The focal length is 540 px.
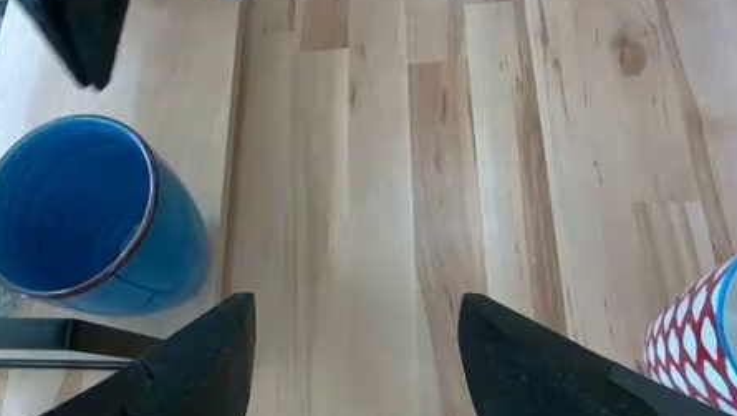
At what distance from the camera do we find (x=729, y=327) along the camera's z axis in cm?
31.3

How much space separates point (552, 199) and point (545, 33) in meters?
0.129

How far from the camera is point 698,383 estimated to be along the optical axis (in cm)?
24.9

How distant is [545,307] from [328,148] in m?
0.178

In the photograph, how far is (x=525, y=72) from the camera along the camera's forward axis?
0.394 meters

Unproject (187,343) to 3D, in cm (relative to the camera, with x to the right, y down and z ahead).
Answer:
(-2.7, 2.0, 7.7)

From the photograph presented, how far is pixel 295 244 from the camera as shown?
361 mm

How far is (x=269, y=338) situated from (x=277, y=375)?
0.077 feet

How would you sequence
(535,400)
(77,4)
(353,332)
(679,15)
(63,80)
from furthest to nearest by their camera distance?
(679,15) > (63,80) > (353,332) > (77,4) > (535,400)

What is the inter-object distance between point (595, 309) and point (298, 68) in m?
0.265

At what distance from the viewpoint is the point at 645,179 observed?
1.174 ft

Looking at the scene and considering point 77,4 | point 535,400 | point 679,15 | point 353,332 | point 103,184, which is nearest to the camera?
point 535,400

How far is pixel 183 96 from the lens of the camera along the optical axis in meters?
0.358

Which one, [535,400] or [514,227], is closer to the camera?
[535,400]

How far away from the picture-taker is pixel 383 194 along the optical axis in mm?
369

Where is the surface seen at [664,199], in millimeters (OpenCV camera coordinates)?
(183, -5, 352)

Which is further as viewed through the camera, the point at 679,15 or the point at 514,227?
the point at 679,15

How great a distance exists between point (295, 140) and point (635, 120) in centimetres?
23.0

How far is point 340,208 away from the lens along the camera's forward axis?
14.46 inches

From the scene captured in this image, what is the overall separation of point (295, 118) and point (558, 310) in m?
0.221

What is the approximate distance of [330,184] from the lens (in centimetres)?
37.4

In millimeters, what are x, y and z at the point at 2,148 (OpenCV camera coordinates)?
(-259, -43, 356)
